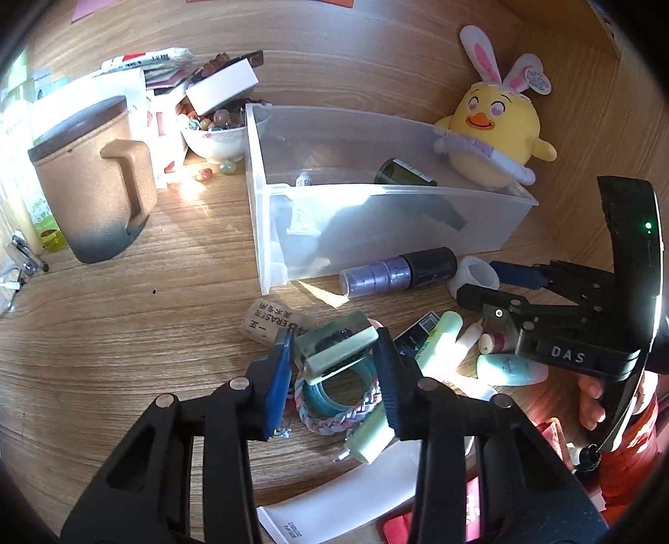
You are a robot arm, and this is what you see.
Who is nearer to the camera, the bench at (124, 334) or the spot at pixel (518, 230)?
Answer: The bench at (124, 334), I think.
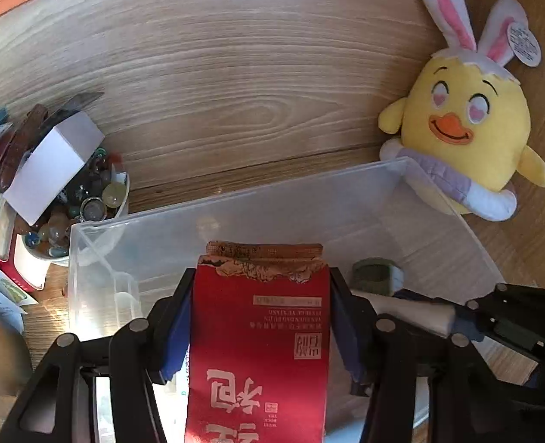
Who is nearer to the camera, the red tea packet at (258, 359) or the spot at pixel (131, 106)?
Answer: The red tea packet at (258, 359), I think.
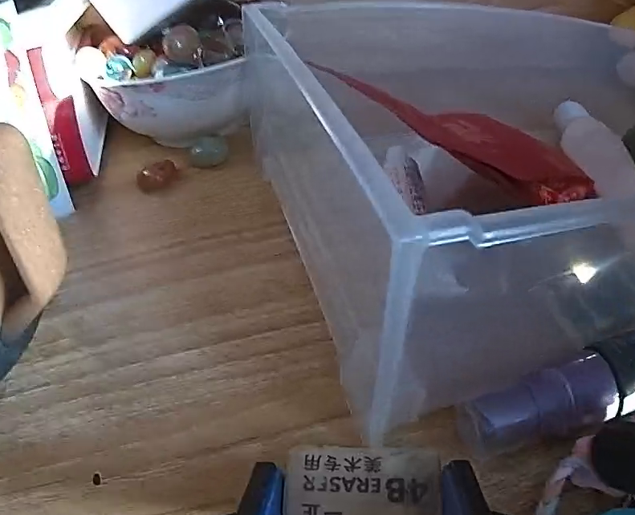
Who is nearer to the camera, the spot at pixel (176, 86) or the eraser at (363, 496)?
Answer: The eraser at (363, 496), I think.
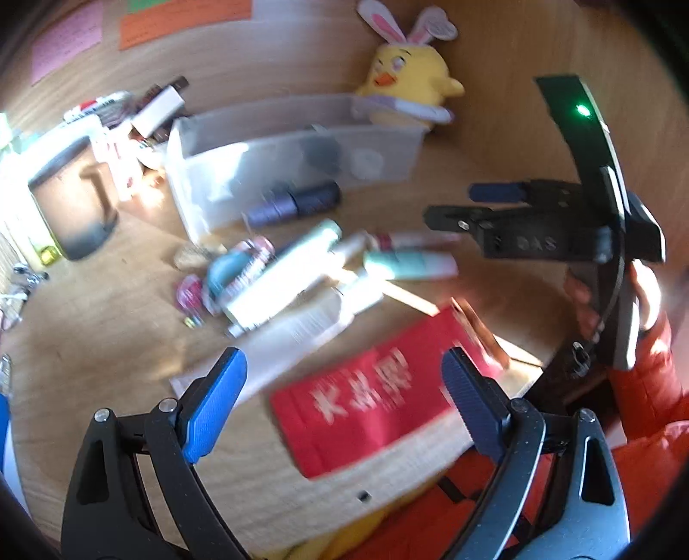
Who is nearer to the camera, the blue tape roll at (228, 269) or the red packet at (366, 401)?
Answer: The red packet, I think.
